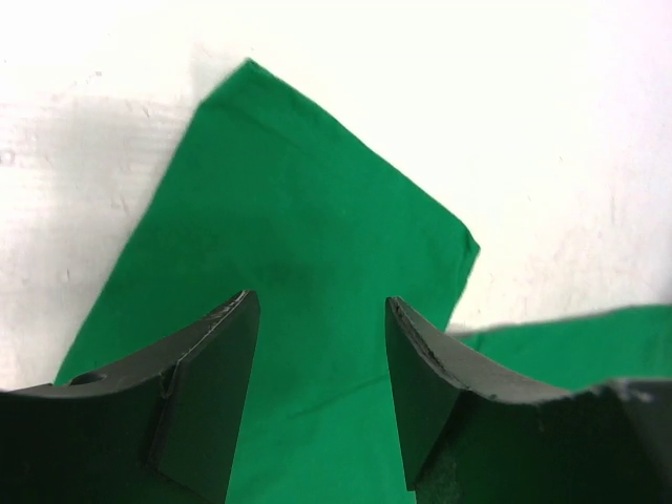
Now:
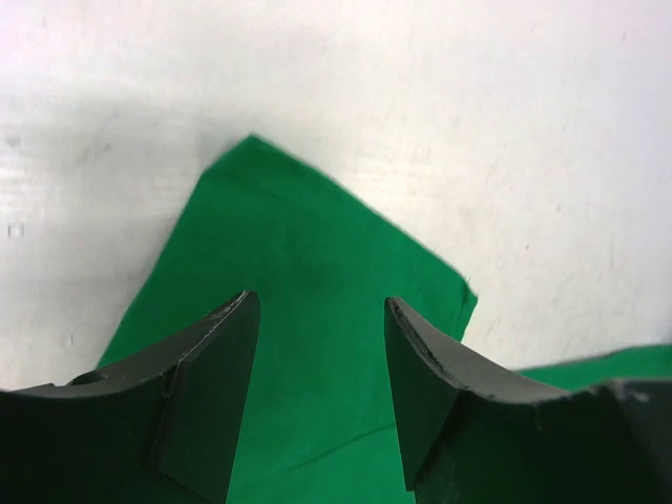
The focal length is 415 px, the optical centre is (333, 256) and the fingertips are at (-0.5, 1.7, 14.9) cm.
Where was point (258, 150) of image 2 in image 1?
[255, 78]
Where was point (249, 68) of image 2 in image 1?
out of view
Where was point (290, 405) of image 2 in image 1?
[293, 350]
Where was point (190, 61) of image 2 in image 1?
out of view
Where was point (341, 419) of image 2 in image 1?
[345, 366]
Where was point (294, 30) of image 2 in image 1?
out of view
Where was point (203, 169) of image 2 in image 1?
[199, 100]
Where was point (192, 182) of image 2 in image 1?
[188, 114]
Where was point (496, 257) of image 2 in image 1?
[498, 206]
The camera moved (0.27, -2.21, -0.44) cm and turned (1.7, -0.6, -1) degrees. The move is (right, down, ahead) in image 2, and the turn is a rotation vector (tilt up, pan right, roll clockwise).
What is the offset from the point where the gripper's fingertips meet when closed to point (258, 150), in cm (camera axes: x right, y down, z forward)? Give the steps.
In image 1: (255, 78)
Lens distortion: small
Corrected for the turn = (255, 78) rotated by (-1.7, 0.6, 1) degrees = (263, 91)
Disparity in y = 91 - 150 = -59 px
Pixels from centre = 91 - 256 = -165 px
Depth = (focal length * move down - pixels from centre * move ahead) / disparity = (415 * (-2.21) - (-165) * (-0.44)) / (-59) = (-917.15 - 72.6) / (-59) = -989.75 / (-59) = 16.8 cm
Right of the camera = (x - centre x) * depth / focal length = (258 - 333) * 16.8 / 415 = -3.0 cm
Down from the camera = (y - centre y) * depth / focal length = (150 - 256) * 16.8 / 415 = -4.3 cm
From the fingertips = (right, down, depth) - fingertips = (-3.0, -4.3, 16.8) - (-0.5, 1.7, 14.9) = (-2.5, -6.0, 1.9) cm
Between the fingers? no
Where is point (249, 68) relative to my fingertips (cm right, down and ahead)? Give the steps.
In image 1: out of view, so can't triangulate
Depth by eye ≈ 16.7 cm
Right of the camera = (x - centre x) * depth / focal length = (249 - 333) * 16.7 / 415 = -3.4 cm
Down from the camera = (y - centre y) * depth / focal length = (68 - 256) * 16.7 / 415 = -7.6 cm
From the fingertips = (right, down, depth) - fingertips = (-3.4, -7.6, 16.7) - (-0.5, 1.7, 14.9) = (-2.9, -9.3, 1.8) cm
Between the fingers? no
